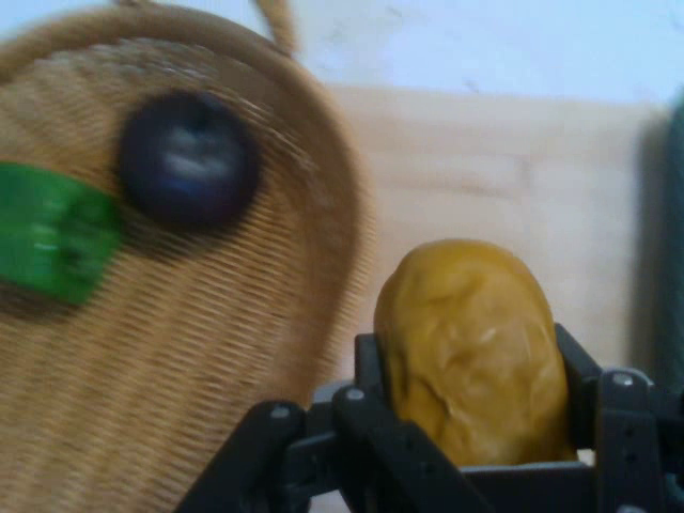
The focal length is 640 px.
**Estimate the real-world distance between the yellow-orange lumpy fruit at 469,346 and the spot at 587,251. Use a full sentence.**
In the real scene, the yellow-orange lumpy fruit at 469,346 and the spot at 587,251 are separated by 24.7 centimeters, point to point.

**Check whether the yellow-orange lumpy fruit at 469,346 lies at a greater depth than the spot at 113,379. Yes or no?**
no

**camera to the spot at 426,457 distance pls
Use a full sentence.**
Relative to the camera, the spot at 426,457 sits at a depth of 10.6 centimeters.

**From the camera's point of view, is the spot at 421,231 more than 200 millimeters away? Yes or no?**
yes

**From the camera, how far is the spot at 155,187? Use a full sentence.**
From the lens, the spot at 155,187 is about 33.5 centimeters away.

